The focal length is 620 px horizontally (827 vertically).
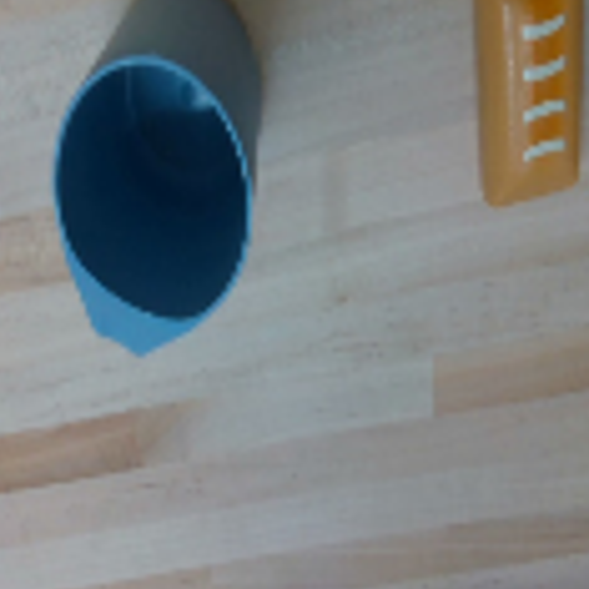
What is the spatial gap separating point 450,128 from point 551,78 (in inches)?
2.16

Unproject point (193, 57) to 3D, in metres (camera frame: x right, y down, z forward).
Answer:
(-0.039, -0.069, 0.245)

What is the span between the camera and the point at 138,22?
268 mm

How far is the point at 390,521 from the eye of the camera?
446mm

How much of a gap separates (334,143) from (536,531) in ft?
0.88

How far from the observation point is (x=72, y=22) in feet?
1.05

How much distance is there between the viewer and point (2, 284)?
373 mm

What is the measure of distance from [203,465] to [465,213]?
21.2cm

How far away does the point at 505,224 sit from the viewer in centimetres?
36.4

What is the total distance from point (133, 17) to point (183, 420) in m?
0.20

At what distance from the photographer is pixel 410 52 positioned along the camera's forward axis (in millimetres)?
327

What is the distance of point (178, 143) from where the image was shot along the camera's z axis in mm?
341

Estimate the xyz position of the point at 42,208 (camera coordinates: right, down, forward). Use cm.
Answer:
(-14.3, -3.6, 35.6)

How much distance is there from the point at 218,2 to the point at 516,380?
0.832 feet

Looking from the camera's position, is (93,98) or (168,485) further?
(168,485)

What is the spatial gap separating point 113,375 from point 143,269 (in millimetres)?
134

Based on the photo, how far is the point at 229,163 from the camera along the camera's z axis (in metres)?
0.34

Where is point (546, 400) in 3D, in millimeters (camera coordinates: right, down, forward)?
(165, 52, 411)

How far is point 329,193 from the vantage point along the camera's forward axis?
0.35 metres
